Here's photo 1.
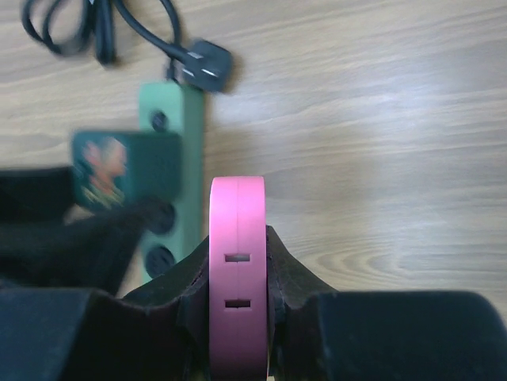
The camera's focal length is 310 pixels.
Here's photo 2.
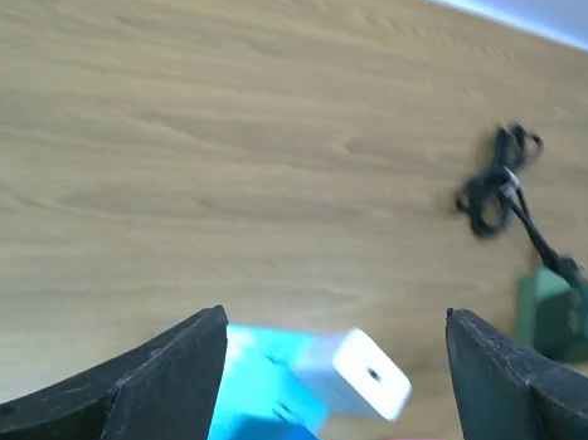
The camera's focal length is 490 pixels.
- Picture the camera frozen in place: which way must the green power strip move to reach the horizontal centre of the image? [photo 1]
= right
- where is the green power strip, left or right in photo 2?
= right
